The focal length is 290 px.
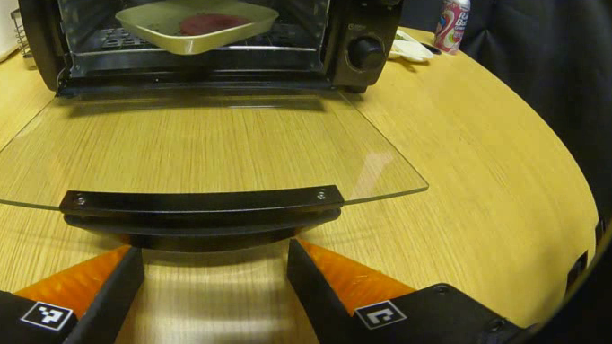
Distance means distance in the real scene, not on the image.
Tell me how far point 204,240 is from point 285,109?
0.164 metres

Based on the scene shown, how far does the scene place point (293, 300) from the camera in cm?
13.9

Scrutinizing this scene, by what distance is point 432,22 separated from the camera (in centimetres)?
67.6

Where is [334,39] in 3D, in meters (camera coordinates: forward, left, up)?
(0.218, -0.030, 0.123)

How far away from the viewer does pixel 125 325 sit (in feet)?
0.338

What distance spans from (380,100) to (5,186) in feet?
1.164

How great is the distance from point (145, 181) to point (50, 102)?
6.45 inches

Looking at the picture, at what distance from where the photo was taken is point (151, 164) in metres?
0.175

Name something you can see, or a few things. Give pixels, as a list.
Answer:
- pale tray [153,24]

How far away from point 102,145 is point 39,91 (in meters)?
0.151

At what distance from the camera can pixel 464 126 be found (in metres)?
0.293

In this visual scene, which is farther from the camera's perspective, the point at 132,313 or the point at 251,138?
the point at 251,138

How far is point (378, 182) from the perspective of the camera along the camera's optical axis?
0.207 metres

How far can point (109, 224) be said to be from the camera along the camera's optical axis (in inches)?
4.06

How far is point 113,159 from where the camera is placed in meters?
0.170

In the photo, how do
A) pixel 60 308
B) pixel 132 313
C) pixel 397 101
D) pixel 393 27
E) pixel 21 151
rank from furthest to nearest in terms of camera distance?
pixel 397 101 → pixel 393 27 → pixel 21 151 → pixel 132 313 → pixel 60 308

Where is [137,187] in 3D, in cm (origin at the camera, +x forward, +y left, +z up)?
(16.1, 10.6, -1.4)

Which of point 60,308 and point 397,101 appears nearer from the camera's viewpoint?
point 60,308
